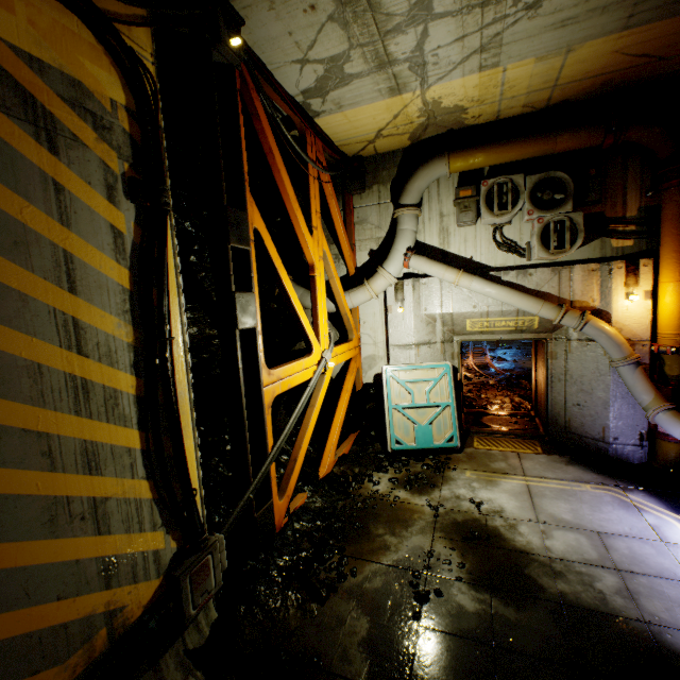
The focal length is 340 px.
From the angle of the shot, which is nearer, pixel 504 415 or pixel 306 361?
pixel 306 361

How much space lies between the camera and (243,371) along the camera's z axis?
464 centimetres

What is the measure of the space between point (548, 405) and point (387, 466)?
13.3ft

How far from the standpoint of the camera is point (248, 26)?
435 cm

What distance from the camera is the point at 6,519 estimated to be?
7.07 feet

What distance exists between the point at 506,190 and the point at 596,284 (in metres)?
2.63

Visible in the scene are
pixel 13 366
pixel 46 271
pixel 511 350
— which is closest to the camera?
pixel 13 366

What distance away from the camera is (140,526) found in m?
3.01

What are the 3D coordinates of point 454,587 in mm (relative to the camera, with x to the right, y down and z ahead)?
(1408, 3045, 4191)

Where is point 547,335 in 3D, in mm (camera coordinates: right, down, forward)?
(4728, -109, 7738)

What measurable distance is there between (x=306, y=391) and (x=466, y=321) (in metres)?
4.36

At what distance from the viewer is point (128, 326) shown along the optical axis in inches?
116

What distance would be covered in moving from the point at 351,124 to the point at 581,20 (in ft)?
12.5

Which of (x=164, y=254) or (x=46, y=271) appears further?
(x=164, y=254)

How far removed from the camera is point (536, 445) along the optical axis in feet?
25.6

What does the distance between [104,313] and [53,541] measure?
1.67 metres

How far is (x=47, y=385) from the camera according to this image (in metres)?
2.38

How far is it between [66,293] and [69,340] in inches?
13.6

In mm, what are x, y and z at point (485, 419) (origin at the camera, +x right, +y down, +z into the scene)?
(4089, 2232, 9586)

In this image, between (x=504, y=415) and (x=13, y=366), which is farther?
(x=504, y=415)

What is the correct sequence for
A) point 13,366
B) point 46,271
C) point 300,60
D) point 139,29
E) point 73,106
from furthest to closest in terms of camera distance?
point 300,60, point 139,29, point 73,106, point 46,271, point 13,366

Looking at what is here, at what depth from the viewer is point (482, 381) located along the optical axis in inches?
518

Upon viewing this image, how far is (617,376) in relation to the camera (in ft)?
22.3
